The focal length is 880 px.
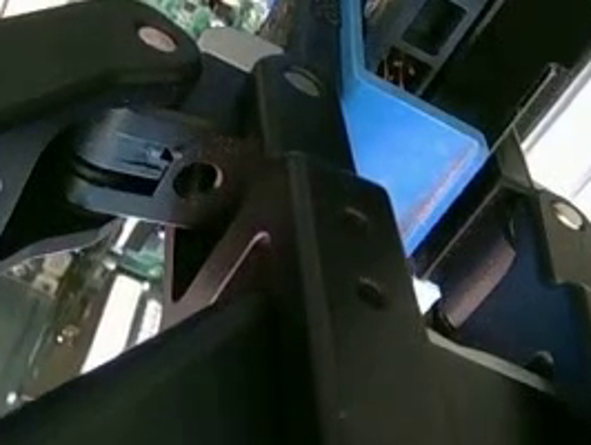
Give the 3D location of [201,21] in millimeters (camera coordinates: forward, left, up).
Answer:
(417, 45, 97)

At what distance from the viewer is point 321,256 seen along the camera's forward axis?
0.084 m

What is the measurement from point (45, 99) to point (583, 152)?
423mm

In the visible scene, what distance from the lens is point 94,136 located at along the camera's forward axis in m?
0.102

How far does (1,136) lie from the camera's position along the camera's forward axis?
86mm

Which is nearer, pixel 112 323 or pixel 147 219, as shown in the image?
pixel 147 219

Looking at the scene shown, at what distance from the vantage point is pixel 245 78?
11.6 centimetres

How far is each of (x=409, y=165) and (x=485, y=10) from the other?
0.088 ft

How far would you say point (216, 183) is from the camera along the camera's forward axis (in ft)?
0.362

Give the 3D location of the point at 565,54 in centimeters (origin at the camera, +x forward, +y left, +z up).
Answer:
(13.0, -4.1, 2.5)

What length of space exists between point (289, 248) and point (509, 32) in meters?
0.063

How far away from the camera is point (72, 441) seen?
0.066 meters

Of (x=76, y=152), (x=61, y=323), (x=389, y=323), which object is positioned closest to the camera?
(x=389, y=323)

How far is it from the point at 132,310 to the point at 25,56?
0.415 meters

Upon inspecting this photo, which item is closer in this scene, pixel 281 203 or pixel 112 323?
pixel 281 203

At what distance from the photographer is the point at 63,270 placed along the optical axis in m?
0.487

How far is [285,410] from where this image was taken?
7.5 centimetres

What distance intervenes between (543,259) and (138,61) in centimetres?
5.7

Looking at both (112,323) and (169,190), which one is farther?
(112,323)

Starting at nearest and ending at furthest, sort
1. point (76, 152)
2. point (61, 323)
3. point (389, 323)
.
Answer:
point (389, 323) < point (76, 152) < point (61, 323)

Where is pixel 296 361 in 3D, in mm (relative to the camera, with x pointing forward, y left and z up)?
(77, 0, -12)

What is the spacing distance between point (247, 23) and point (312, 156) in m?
0.330

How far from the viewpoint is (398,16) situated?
0.448ft
